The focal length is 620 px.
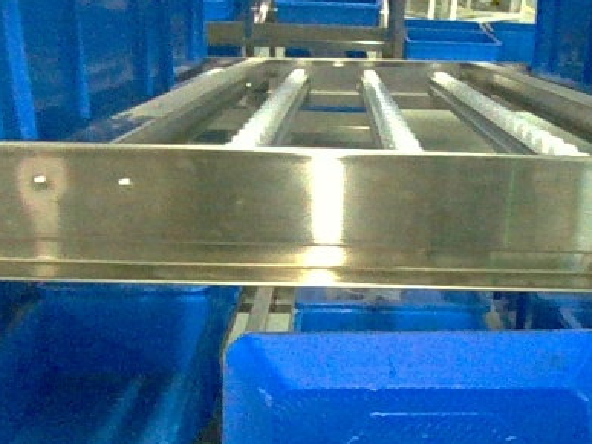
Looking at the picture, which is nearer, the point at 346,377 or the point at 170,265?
the point at 346,377

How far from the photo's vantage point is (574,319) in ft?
3.229

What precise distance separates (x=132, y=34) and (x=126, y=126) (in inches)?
9.61

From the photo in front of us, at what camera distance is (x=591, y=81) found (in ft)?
3.111

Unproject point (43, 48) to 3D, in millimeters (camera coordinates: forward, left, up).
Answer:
(481, 183, 126)

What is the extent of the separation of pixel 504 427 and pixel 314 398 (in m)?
0.020

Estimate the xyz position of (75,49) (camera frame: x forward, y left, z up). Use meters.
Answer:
(0.537, 0.179, 0.140)

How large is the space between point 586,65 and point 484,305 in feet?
1.390

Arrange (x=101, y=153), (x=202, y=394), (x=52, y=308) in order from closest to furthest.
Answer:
(x=101, y=153) → (x=202, y=394) → (x=52, y=308)

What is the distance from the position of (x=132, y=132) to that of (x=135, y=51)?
263 mm

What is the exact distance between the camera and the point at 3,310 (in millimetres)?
1291

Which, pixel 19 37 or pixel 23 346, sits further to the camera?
pixel 23 346

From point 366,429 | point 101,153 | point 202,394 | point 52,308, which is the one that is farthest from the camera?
point 52,308

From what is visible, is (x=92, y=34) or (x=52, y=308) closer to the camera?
(x=92, y=34)

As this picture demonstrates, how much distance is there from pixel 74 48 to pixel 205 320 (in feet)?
1.917

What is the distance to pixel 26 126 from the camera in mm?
463

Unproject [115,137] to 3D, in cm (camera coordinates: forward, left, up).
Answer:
(46.7, 12.9, 6.0)

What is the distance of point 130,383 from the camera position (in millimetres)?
1111

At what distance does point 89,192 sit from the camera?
0.432 metres

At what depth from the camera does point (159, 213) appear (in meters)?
0.436

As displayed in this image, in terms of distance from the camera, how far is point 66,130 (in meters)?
0.525

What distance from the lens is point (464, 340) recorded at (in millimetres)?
68
